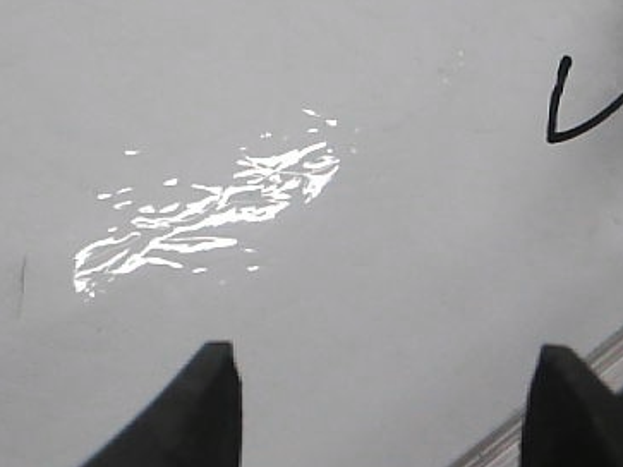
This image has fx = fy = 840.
camera depth of the spot at <364, 66> (cm):
28.5
camera depth of the spot at <580, 397> (cm):
9.5
camera depth of the spot at <543, 122> (cm):
31.0
camera depth of the spot at <198, 313> (cm):
26.9
camera depth of the spot at <210, 299> (cm):
27.0
camera depth of the spot at <469, 330> (cm):
30.1
Euclidean the spot at <364, 66>–the spot at <6, 294> (cm):
13.2
